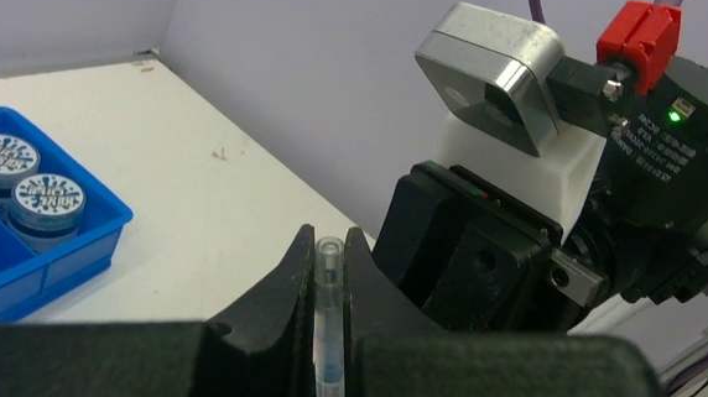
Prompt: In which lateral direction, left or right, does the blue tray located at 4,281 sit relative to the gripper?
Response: That's left.

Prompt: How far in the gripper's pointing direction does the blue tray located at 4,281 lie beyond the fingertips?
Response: 11.5 centimetres from the fingertips.

